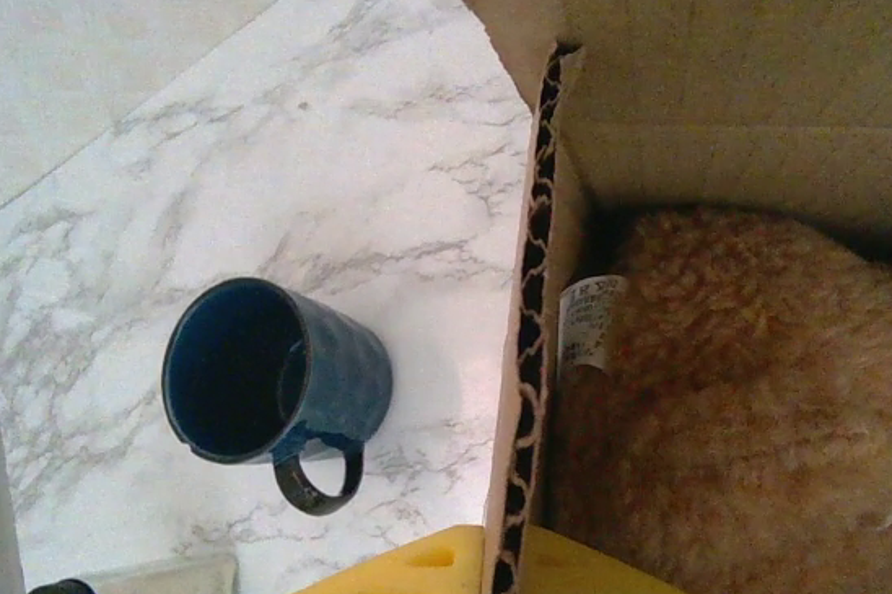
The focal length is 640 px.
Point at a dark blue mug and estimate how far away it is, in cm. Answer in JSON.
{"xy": [272, 376], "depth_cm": 37.9}
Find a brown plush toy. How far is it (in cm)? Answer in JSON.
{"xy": [787, 448], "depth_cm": 11.7}
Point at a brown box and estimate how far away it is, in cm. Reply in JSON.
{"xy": [834, 103], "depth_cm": 9.7}
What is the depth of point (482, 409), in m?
0.34
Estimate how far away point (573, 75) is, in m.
0.10
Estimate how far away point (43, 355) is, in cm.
48.1
